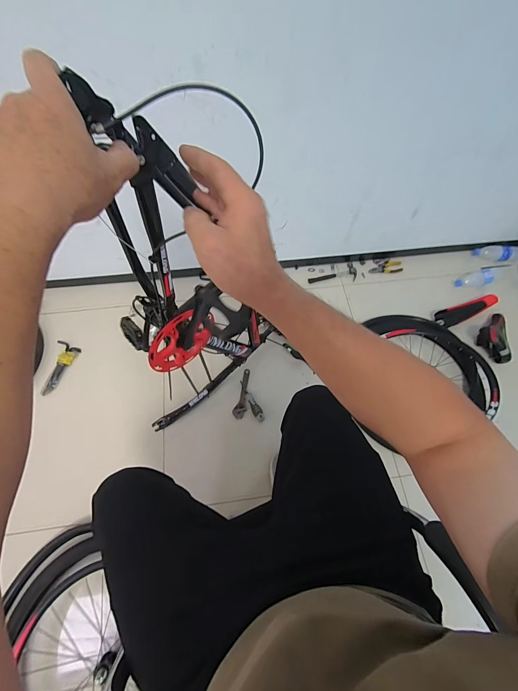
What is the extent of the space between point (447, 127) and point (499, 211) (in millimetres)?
409

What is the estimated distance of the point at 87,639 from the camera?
0.783 metres

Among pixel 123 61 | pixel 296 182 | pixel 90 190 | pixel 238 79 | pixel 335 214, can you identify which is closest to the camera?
pixel 90 190

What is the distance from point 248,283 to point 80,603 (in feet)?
3.467

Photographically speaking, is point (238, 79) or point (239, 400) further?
point (239, 400)

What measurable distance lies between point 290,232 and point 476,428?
1080mm

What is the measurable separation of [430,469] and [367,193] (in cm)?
112.1

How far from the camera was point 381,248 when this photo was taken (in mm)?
1348

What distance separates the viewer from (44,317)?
1153 mm

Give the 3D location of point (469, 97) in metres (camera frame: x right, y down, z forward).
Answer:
(0.799, -0.940, 1.138)

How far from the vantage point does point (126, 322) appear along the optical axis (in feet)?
2.586

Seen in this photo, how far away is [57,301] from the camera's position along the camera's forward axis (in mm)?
1150

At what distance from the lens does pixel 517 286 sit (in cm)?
135.1

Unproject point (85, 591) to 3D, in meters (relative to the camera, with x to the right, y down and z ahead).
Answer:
(-0.483, 0.685, 0.833)

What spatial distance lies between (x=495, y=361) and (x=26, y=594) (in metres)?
1.771

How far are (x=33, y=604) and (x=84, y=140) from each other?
4.004ft

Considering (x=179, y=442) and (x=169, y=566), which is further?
(x=179, y=442)

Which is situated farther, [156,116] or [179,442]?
[179,442]

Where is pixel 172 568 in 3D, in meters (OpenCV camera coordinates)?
(-0.138, 0.355, 0.477)

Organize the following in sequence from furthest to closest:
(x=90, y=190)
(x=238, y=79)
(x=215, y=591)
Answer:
(x=238, y=79), (x=215, y=591), (x=90, y=190)

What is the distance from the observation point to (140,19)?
0.652 m

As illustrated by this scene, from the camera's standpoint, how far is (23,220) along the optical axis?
19.0 cm

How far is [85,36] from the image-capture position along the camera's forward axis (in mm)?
658
